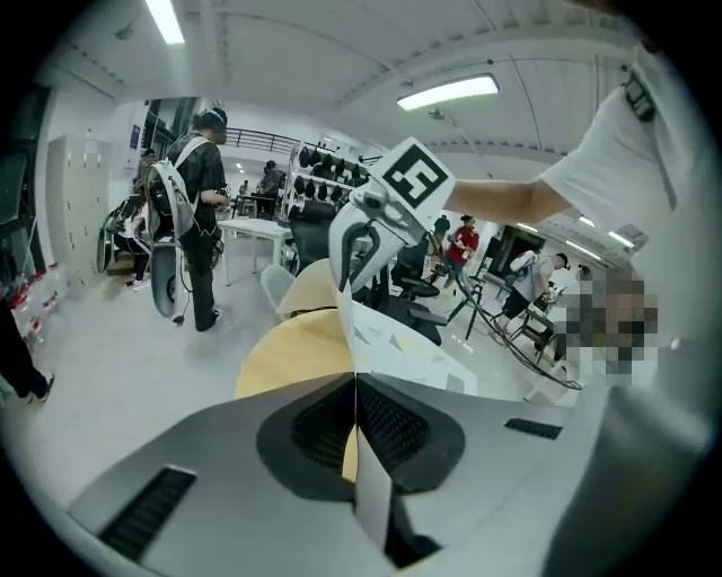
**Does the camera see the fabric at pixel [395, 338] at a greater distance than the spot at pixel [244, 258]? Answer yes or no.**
No

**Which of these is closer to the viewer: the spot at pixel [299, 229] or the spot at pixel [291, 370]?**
The spot at pixel [291, 370], I think.

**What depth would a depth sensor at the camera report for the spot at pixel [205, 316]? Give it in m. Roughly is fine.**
Close to 1.07 meters.

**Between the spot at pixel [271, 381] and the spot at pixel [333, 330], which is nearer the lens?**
The spot at pixel [271, 381], I think.

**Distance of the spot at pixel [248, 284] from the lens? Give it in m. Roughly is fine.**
About 1.88 meters.

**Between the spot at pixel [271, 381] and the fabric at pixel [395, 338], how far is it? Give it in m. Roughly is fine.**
0.39 meters

